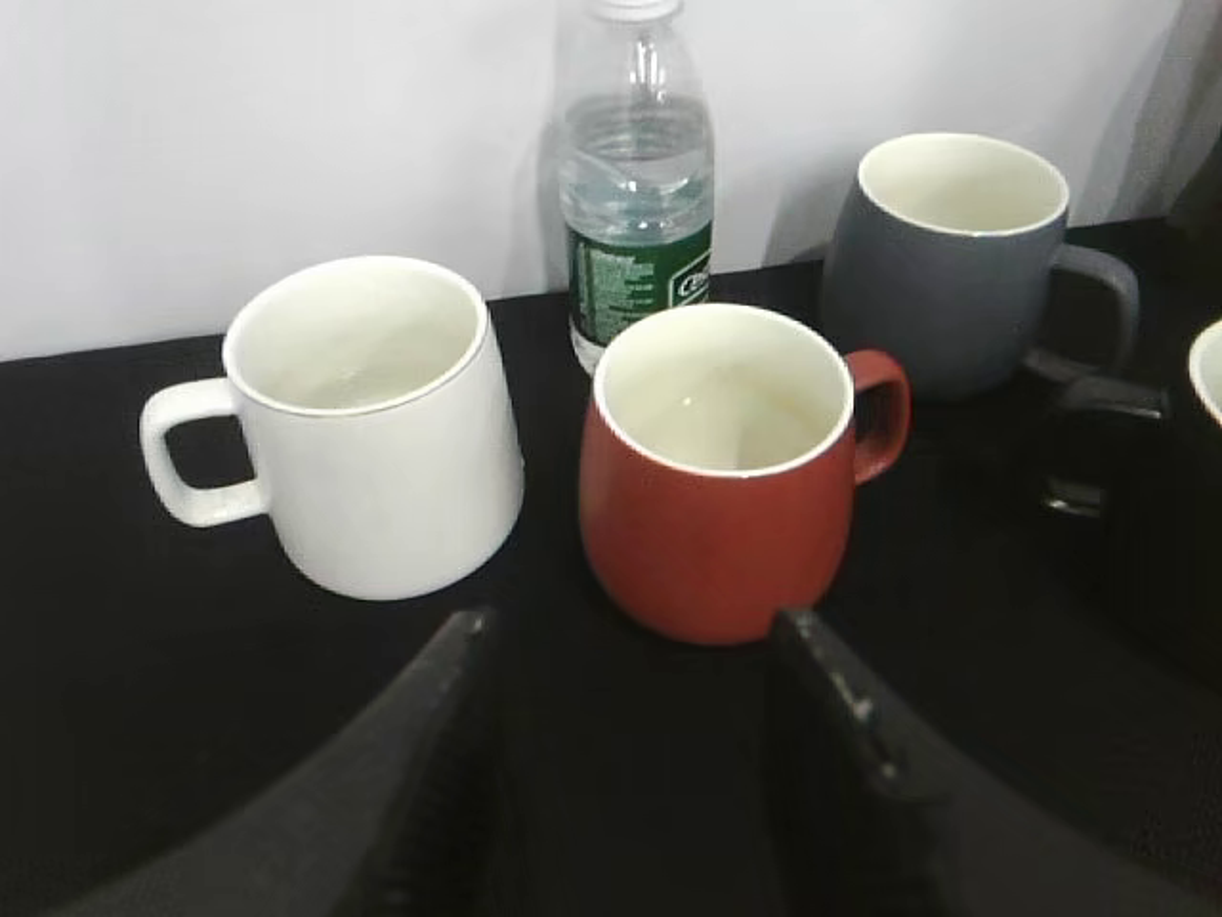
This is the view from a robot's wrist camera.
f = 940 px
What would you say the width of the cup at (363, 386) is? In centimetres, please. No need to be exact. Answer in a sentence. To grasp the cup at (363, 386), the gripper must open about 11 centimetres.
